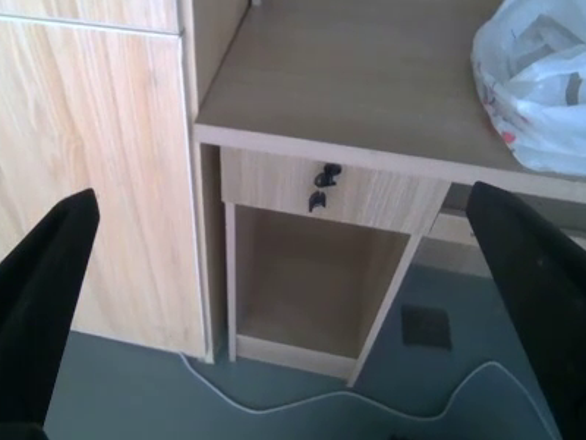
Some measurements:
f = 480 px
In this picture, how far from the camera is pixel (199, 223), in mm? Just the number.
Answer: 716
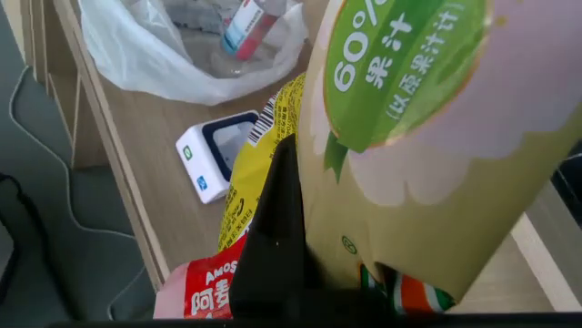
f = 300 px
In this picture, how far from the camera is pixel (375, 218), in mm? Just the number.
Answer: 60
